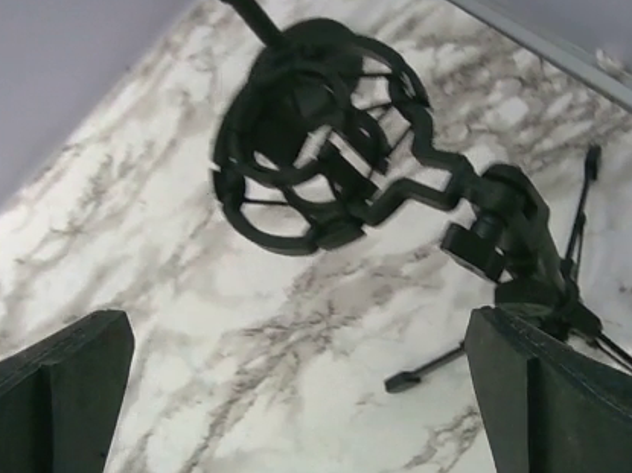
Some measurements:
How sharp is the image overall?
The image is rather soft and slightly blurry, with little fine detail.
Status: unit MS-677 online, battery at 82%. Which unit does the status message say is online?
MS-677
What depth would a depth sensor at the camera report for the empty shock mount located at (316, 139)? Roughly is fine. Tell me briefly.
244 millimeters, roughly.
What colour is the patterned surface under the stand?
It is white or cream with brownish-grey marbling.
From the camera, how far is the surface at (95, 294)? Roughly is fine. Tell me briefly.
Approximately 545 millimeters.
Which is further into the scene, the surface at (148, 78) or the surface at (302, 148)? Answer in a sentence.
That would be the surface at (148, 78).
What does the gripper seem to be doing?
It seems to be positioned near a stand with a ring-shaped holder, perhaps to handle it, though the exact task isn't clear.
